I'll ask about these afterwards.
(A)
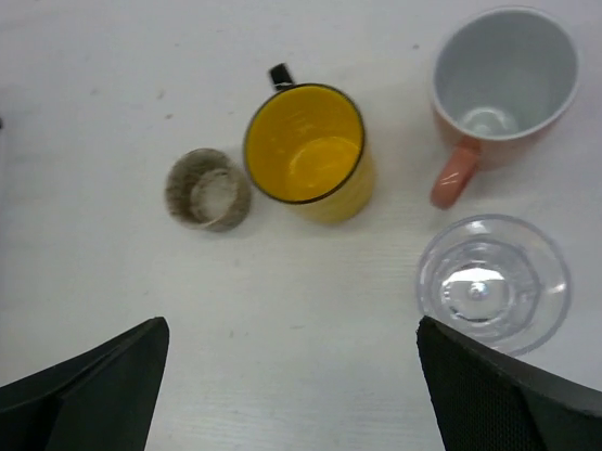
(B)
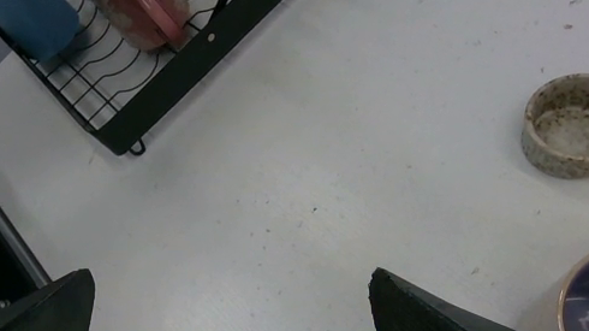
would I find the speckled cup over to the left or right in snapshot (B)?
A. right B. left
A. right

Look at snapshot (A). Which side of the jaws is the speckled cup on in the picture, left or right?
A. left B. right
A. left

